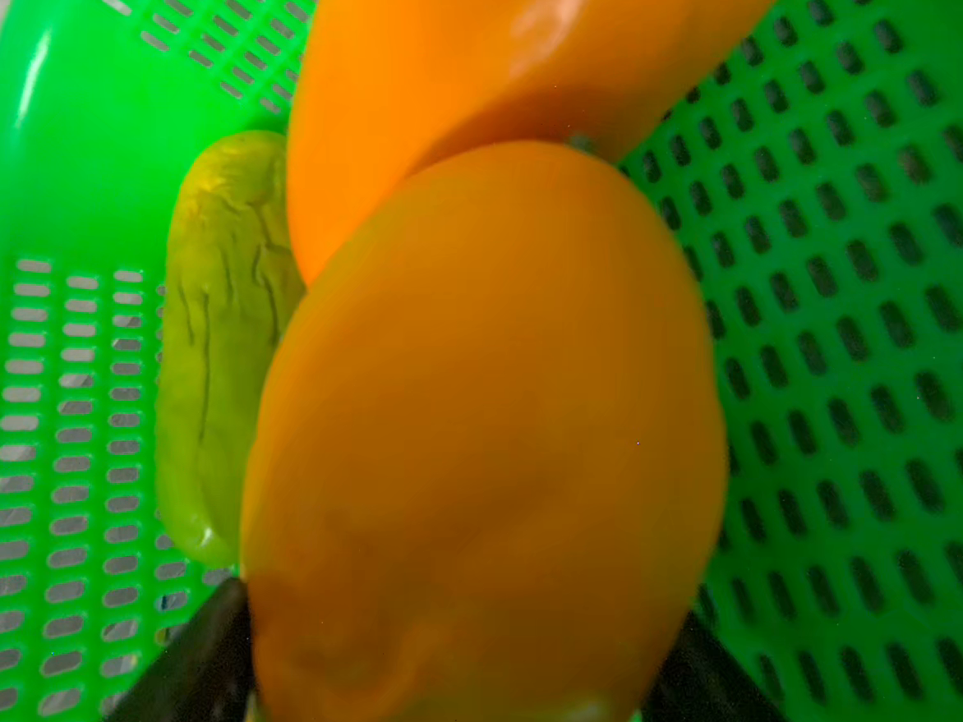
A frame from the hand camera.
[request] fingers to the green perforated basket located at (x=956, y=182) how far
(in centimeters) Round it. Format: JSON
[reply] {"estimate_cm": 11}
